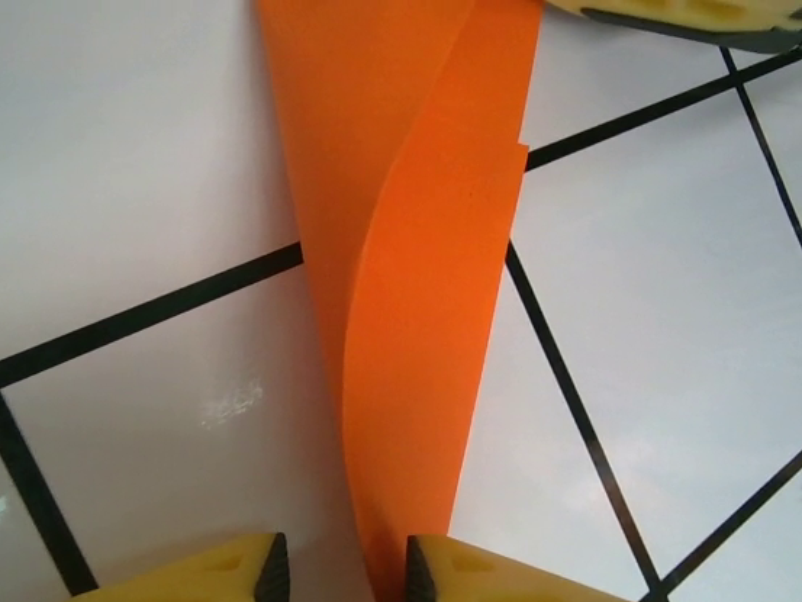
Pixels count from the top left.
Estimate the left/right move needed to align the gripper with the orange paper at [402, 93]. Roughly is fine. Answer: Right: 1 centimetre.
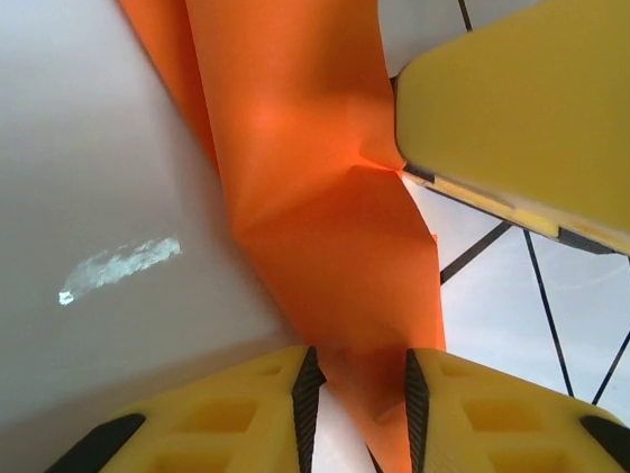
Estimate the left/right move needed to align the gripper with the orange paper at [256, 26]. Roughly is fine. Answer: Left: 2 centimetres.
